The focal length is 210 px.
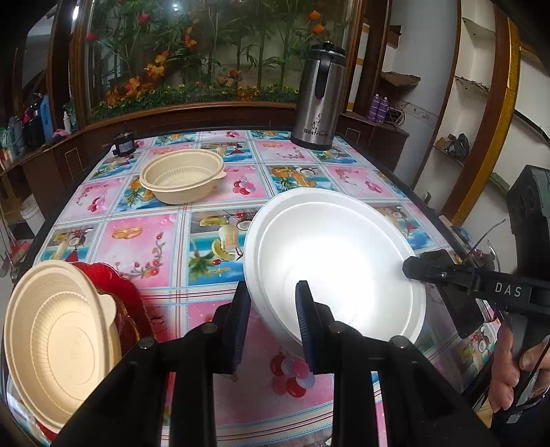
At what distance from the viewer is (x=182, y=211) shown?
0.301 m

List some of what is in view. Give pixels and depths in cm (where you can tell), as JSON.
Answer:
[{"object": "table", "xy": [144, 240], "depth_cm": 25.1}, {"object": "big plate", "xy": [329, 264], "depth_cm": 18.3}, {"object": "steel flask", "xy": [317, 100], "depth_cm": 46.2}, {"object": "beige bowl", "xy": [182, 181]}, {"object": "red glass plate", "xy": [120, 292]}, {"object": "beige dish", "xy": [58, 340]}]

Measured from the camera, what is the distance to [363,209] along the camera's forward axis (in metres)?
0.187

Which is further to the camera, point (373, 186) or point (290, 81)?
point (290, 81)

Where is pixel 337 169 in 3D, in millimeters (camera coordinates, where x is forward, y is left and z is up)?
(475, -151, 149)

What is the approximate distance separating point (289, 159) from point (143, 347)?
476mm

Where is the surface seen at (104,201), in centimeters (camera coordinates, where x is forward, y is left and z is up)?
(30.0, 32.1, 5.7)

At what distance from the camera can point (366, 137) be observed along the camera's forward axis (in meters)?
1.321

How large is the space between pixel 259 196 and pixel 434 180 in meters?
1.376

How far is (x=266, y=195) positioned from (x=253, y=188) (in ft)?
0.098

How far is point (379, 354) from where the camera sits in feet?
0.216

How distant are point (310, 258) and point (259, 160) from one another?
342 mm

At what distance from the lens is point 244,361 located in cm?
16.4

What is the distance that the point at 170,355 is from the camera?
6.5cm

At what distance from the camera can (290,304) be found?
15.0cm

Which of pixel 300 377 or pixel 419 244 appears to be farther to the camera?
pixel 419 244

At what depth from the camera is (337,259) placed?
0.187 metres

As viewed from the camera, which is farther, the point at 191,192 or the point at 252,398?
the point at 191,192
